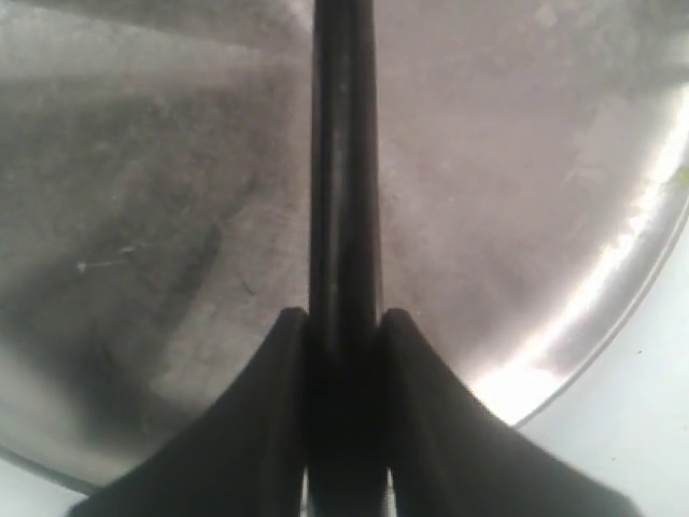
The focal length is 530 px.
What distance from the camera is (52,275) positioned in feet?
0.446

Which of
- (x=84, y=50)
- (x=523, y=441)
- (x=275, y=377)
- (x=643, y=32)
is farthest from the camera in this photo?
(x=643, y=32)

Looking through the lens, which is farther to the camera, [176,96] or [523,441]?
[176,96]

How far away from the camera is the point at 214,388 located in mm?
151

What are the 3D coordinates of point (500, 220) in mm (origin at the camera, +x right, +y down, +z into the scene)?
(52, -4, 175)

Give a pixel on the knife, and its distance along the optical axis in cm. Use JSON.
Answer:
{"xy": [345, 163], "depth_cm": 11.2}

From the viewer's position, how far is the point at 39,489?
0.142 meters

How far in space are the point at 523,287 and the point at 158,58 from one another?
0.133 m

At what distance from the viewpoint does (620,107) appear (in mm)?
183

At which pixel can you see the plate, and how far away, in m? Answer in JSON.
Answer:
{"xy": [163, 215], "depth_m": 0.142}

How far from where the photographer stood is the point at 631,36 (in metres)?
0.179

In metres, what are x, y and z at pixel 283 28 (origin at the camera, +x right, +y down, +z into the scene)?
(-0.016, -0.056, 0.145)

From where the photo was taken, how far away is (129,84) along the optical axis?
0.446ft

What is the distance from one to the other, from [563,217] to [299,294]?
9.5 centimetres

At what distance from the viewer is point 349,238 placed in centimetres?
10.8

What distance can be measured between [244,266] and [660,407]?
0.178 meters

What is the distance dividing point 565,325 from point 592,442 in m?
0.052

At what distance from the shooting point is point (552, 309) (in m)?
0.187

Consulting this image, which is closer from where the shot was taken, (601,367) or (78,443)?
(78,443)
